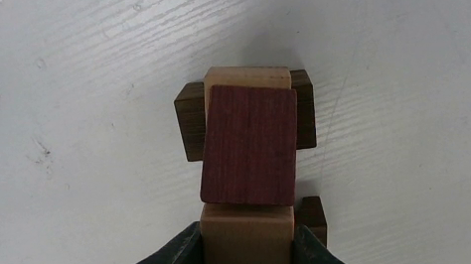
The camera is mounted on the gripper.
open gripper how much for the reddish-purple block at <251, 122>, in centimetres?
2.9

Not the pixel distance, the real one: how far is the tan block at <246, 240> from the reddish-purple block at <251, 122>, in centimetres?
3.9

